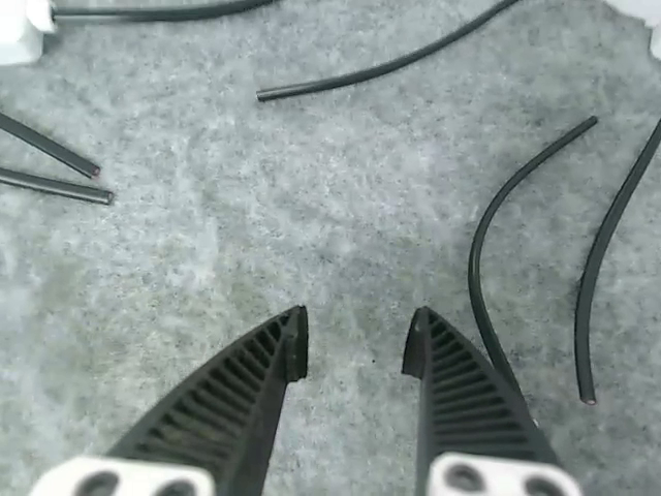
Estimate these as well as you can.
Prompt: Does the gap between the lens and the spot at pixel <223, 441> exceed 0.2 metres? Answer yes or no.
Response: No

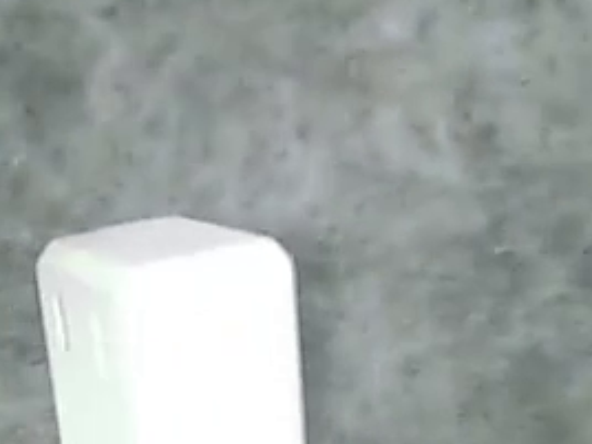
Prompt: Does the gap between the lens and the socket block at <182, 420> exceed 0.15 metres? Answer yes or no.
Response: No

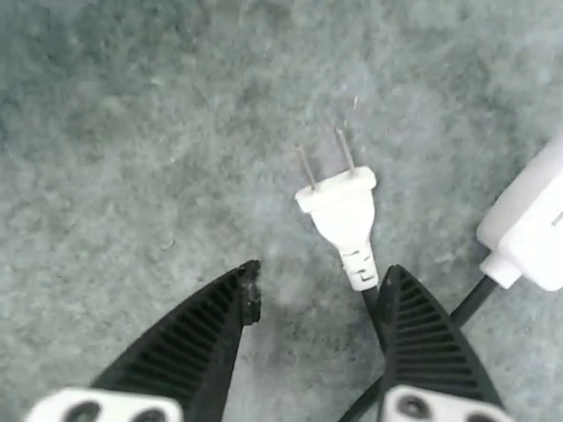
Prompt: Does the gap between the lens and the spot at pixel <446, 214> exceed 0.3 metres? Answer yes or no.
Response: No

